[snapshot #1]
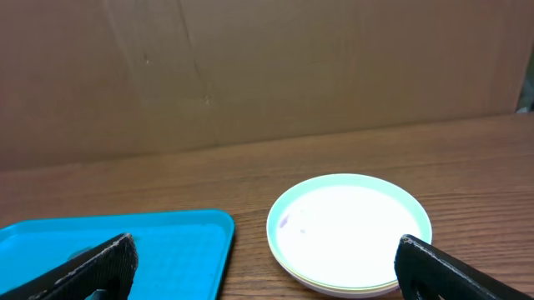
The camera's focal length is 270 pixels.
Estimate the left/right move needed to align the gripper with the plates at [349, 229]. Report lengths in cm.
right by 10.3
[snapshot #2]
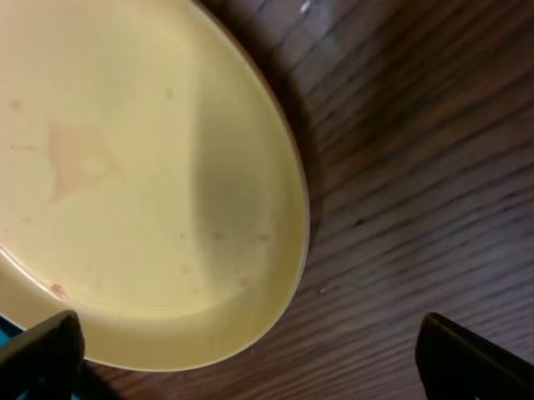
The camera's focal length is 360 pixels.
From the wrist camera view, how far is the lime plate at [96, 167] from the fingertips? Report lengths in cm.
9.9
